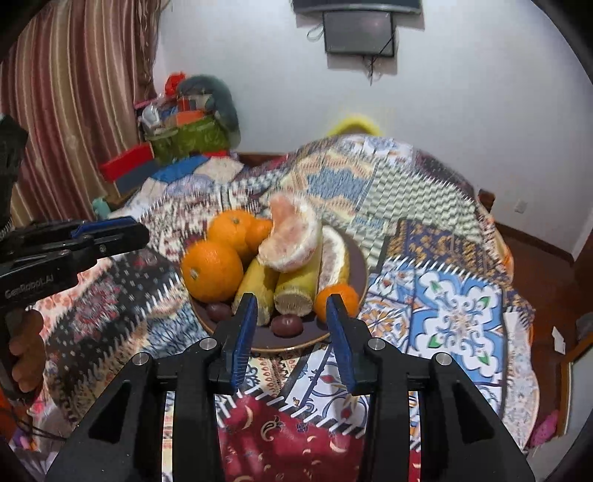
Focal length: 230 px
- the brown plate at (356, 260) depth (from camera): 9.3 in
- the spot at pixel (227, 162) depth (from camera): 38.3 in
- the spot at pixel (301, 189) depth (from camera): 17.4 in
- the spot at pixel (191, 67) depth (from camera): 51.9 in
- the spot at pixel (229, 111) depth (from camera): 55.1 in
- the spot at pixel (373, 357) depth (from camera): 2.7 in
- range to the spot at pixel (124, 115): 47.1 in
- the spot at pixel (116, 133) depth: 47.1 in
